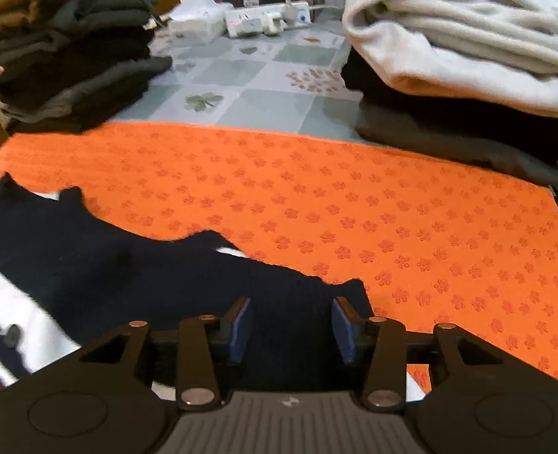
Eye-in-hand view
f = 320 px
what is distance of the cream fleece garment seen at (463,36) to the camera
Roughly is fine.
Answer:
Approx. 204 mm
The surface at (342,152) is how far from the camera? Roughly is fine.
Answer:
Approx. 301 mm
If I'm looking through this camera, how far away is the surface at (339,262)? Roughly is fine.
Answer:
Approx. 223 mm
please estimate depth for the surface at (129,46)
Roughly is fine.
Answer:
Approx. 387 mm
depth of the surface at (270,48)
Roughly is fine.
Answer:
Approx. 516 mm
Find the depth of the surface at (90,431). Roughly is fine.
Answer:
Approx. 41 mm
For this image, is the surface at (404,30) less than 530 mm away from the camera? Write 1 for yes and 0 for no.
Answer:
1
